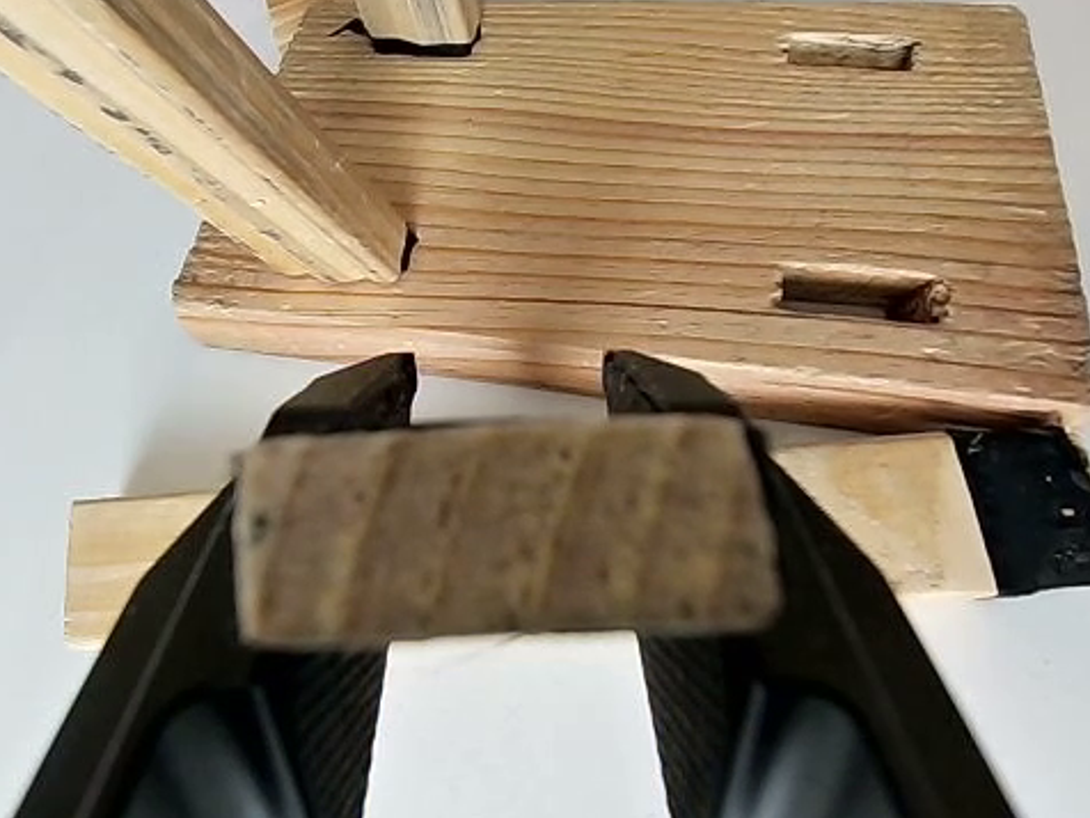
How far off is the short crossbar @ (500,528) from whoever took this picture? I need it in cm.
Around 6 centimetres

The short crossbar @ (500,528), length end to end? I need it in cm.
Around 5 centimetres

